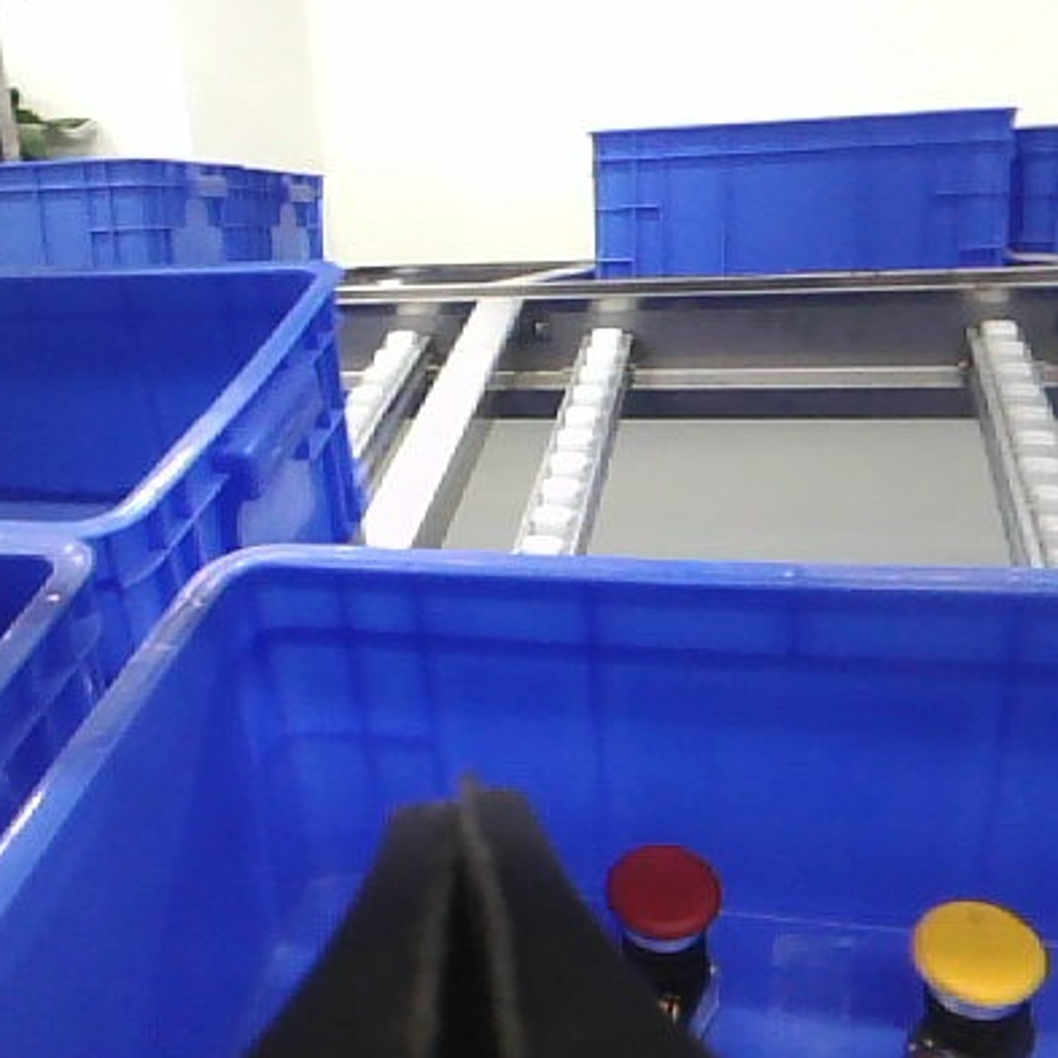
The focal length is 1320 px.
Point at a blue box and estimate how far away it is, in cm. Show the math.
Pixel: (852, 189)
Endpoints: (596, 200), (1008, 187)
Apparent size = √((1008 - 596)² + (200 - 187)²) = 412 px
Real size ≈ 42.7 cm
Depth = focal length × real size / apparent size = 1320 × 42.7 / 412 = 136.8 cm
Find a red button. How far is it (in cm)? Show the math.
Pixel: (666, 895)
Endpoints: (609, 893), (720, 893)
Apparent size = 720 - 609 = 111 px
Real size ≈ 3.7 cm
Depth = focal length × real size / apparent size = 1320 × 3.7 / 111 = 44.0 cm
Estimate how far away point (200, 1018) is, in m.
0.471
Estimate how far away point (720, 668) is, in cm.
47.1
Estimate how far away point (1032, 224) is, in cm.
172.4
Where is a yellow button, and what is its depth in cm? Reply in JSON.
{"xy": [975, 948], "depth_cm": 41.5}
